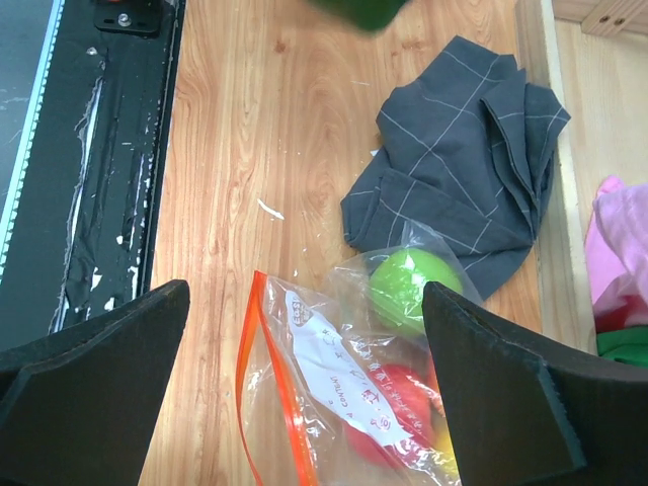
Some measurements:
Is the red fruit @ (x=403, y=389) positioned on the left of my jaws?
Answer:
nope
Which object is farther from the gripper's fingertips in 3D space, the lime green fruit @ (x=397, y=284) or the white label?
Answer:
the lime green fruit
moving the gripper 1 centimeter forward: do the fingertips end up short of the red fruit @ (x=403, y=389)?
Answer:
yep
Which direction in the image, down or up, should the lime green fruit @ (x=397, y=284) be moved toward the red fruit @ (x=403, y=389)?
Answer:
down
